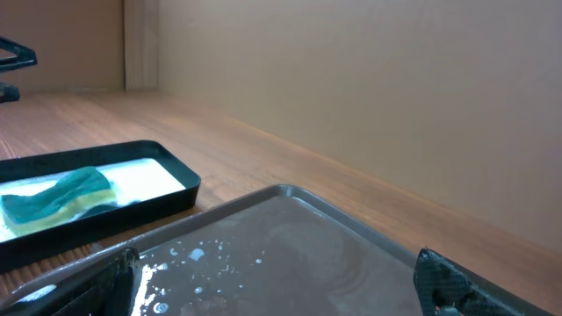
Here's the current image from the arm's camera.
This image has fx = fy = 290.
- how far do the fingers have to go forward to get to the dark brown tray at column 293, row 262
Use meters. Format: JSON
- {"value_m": 0.199}
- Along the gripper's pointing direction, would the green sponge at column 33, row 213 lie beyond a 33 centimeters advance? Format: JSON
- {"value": false}
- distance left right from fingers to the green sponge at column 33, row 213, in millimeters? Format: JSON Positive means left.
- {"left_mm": 279}
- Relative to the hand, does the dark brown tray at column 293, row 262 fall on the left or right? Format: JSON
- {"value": "right"}
